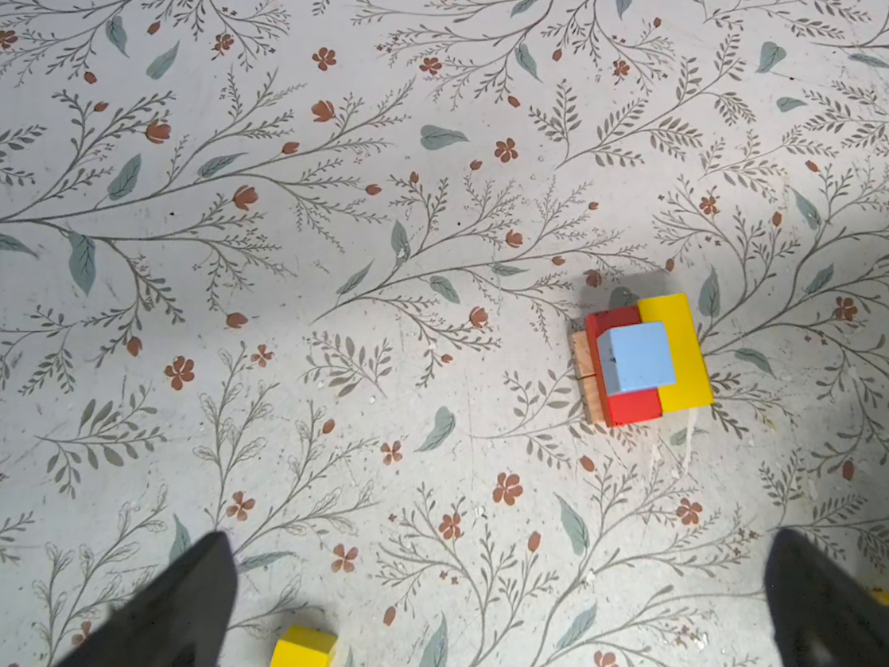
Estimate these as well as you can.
On which side, left or right, of the fingers is the light-blue cube @ 637,356?
right
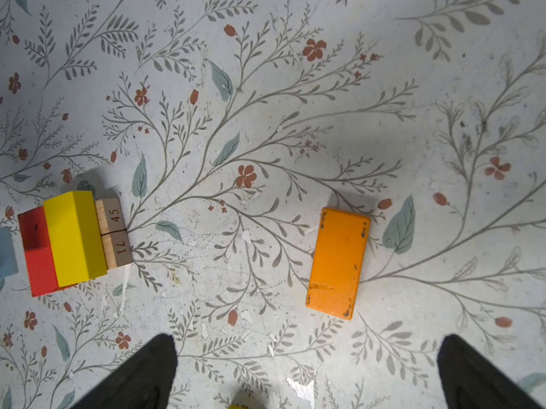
On which side, left or right, of the fingers is the orange brick?
right
